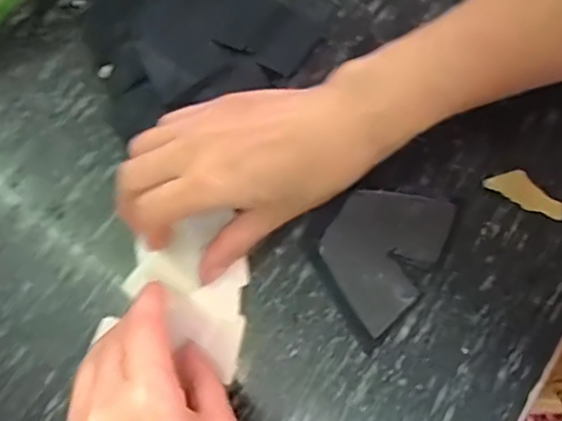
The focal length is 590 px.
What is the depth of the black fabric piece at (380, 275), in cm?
33.4
